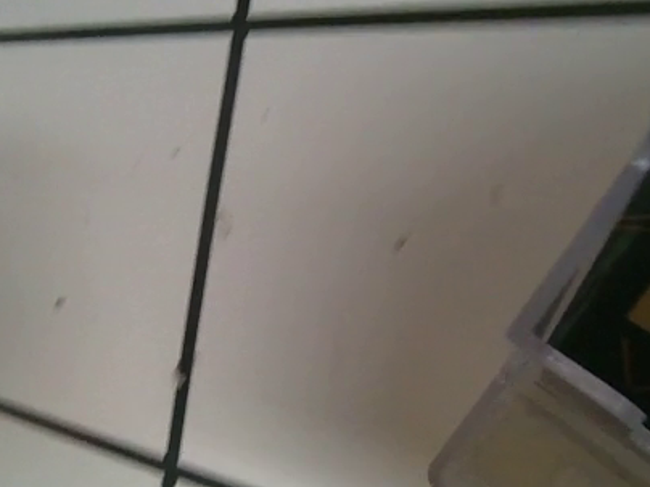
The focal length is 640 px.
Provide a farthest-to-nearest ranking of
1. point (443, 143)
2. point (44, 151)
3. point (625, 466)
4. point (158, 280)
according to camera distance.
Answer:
point (44, 151) → point (158, 280) → point (443, 143) → point (625, 466)

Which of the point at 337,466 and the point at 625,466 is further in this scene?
the point at 337,466

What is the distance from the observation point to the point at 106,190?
154 millimetres

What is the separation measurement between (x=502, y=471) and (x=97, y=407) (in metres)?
0.10

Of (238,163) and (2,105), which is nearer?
(238,163)

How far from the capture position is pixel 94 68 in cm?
16.0

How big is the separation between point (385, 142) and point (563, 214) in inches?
1.40

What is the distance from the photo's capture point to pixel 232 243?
5.42 inches

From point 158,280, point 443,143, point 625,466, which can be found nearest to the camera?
point 625,466

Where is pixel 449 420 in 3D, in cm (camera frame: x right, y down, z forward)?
(2.3, 3.2, 11.5)

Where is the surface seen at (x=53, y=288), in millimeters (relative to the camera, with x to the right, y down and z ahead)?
(-69, 11, 158)

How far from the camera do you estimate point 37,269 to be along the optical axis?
0.527 ft

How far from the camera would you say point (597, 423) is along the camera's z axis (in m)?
0.10

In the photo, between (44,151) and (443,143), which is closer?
(443,143)

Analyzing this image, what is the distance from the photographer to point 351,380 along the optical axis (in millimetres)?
123

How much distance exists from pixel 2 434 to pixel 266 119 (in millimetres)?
109

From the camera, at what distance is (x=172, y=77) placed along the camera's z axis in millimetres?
149

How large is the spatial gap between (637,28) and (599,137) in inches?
0.72

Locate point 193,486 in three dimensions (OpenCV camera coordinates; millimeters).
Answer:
(-29, 54, 134)

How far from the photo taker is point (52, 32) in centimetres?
16.8

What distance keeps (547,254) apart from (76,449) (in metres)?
0.12

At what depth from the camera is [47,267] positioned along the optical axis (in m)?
0.16

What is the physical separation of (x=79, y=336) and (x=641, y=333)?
122 millimetres
